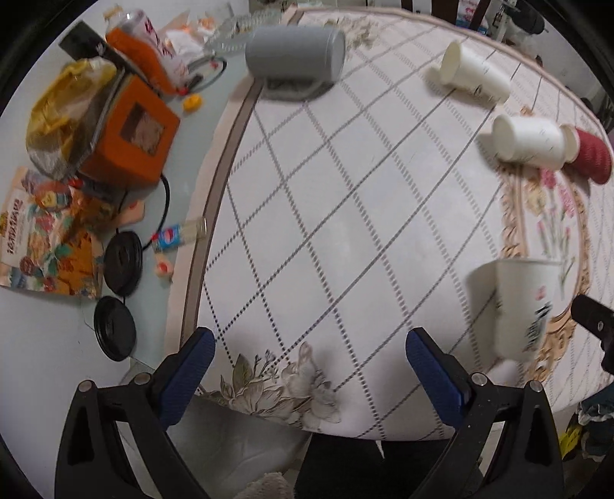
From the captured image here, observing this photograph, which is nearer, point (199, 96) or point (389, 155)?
point (389, 155)

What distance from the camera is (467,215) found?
0.192 metres

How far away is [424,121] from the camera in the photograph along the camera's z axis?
0.690 feet

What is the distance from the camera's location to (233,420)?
14.65 inches

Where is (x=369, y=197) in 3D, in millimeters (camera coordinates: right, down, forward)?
(57, -59, 210)

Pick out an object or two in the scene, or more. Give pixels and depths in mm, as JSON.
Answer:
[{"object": "orange box", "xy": [130, 134], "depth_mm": 189}]

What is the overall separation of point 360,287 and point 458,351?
11.8cm

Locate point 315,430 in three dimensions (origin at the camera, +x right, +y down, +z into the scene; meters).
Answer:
(0.007, 0.169, 0.190)

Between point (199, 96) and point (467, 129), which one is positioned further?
point (199, 96)

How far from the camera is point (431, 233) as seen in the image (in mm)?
197

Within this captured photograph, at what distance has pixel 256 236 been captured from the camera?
22.2 cm

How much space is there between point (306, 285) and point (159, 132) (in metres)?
0.281

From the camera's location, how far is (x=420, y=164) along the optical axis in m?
0.206

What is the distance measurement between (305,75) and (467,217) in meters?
0.232

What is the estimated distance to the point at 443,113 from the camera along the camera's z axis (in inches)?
8.17

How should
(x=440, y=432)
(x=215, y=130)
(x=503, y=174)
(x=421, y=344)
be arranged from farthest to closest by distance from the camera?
(x=215, y=130) > (x=503, y=174) > (x=440, y=432) > (x=421, y=344)

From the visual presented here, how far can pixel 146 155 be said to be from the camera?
227 mm

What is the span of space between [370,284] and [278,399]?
0.463ft
